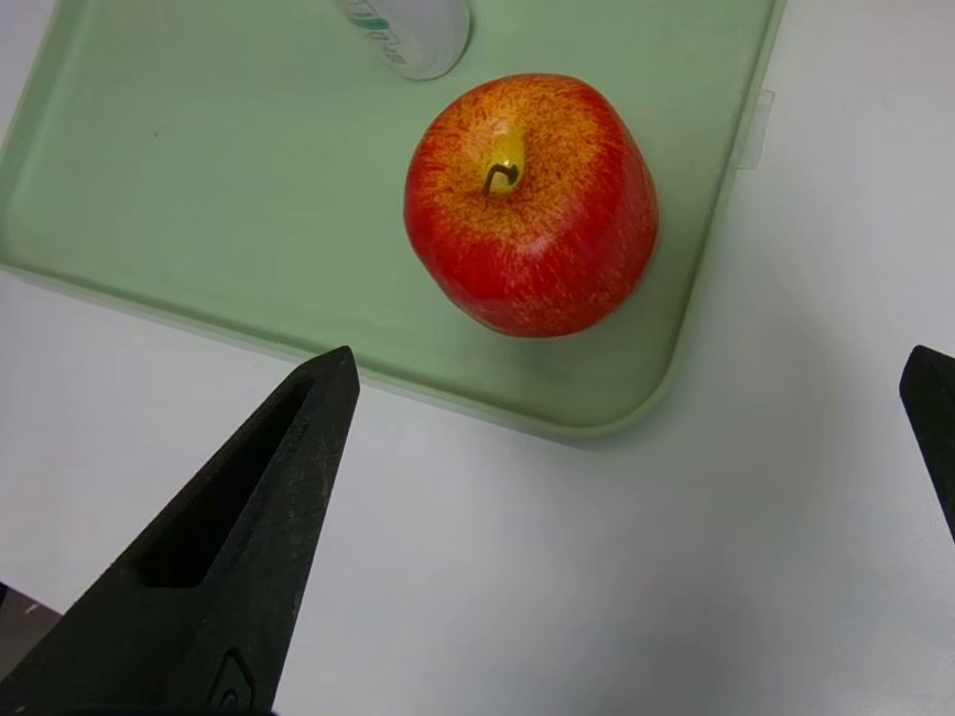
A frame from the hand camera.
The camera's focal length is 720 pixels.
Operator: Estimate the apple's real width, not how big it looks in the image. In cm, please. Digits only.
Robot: 7.0
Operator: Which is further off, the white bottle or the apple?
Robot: white bottle
